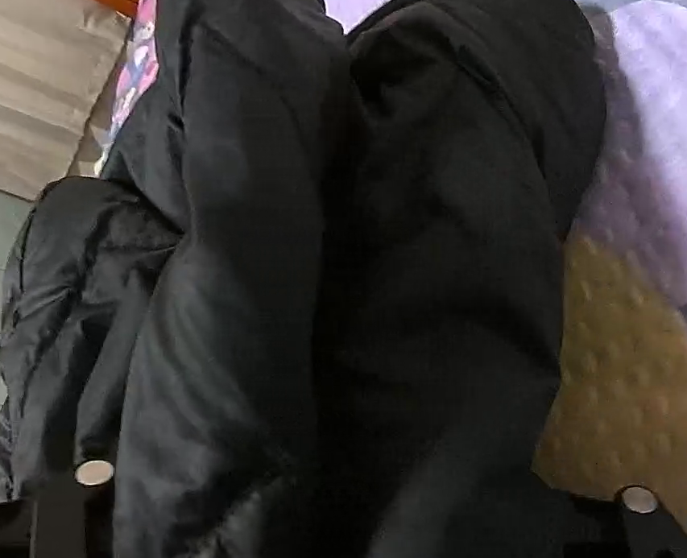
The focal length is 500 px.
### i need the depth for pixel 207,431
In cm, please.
Approximately 6.3 centimetres.

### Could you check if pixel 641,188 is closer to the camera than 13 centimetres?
Yes.

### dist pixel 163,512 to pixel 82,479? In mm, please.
Approximately 27 millimetres.

